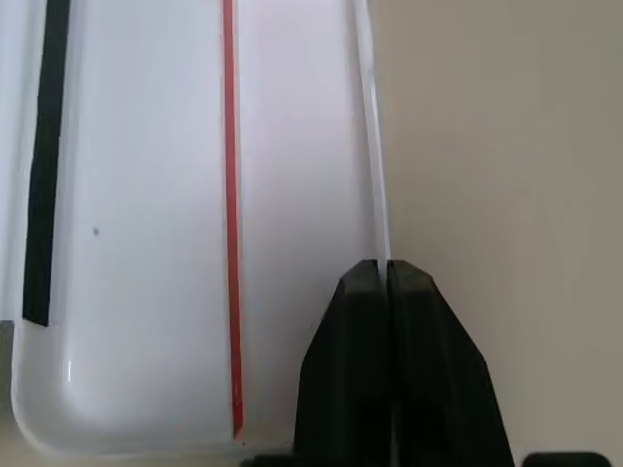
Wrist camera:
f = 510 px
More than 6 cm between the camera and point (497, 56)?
yes

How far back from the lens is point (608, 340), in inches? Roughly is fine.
4 in

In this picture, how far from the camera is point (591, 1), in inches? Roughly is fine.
5 in

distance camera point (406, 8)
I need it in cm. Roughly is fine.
14 cm

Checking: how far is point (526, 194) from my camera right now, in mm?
114 mm

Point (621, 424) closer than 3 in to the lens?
no

